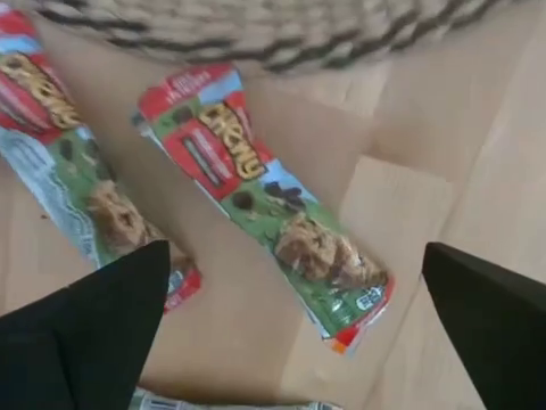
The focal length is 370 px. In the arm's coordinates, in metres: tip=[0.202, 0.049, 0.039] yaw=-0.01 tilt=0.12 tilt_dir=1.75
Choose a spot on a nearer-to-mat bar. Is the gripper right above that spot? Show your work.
Nearer-to-mat bar: at (270, 199)
Going straight down, the gripper lands at: (293, 235)
Gap right in the image ~ -0.009 m
Gap up in the image ~ 0.014 m
Image right, in the arm's axes = (cos(yaw), sin(yaw)) = (cos(-0.01), sin(-0.01)) = (1.000, -0.010)
Image up, in the arm's axes = (-sin(yaw), cos(yaw)) = (0.010, 1.000)
Move = gap right * image right + gap up * image up = -0.009 * (1.000, -0.010) + 0.014 * (0.010, 1.000) = (-0.009, 0.014) m
New position = tip + move = (0.202, 0.049) + (-0.009, 0.014) = (0.193, 0.063) m
Length of the move = sqrt((-0.009)**2 + 0.014**2) = 0.017 m
Lined up (within 0.02 m)? 0.017 < 0.02, so yes
